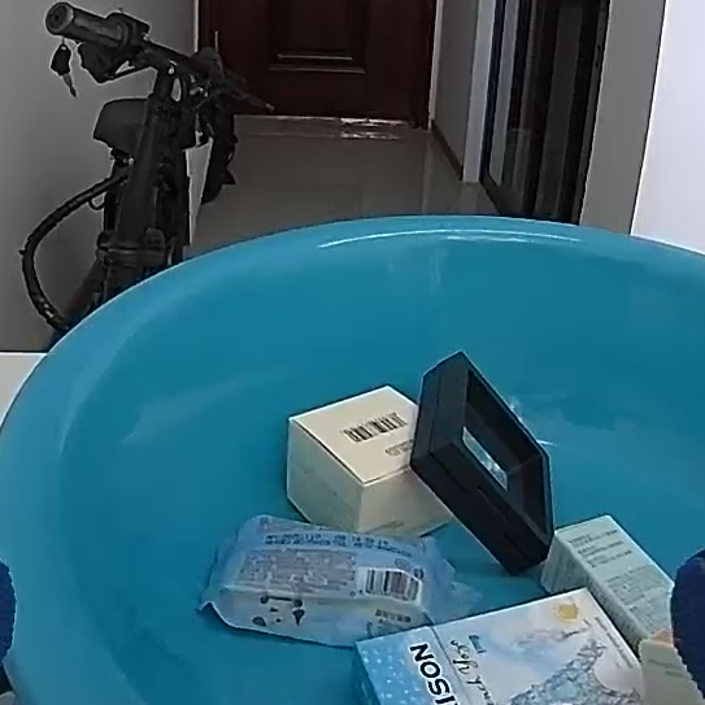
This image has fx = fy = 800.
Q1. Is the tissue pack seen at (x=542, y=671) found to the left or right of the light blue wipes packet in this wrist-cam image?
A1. right

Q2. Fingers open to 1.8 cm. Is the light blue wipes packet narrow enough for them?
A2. no

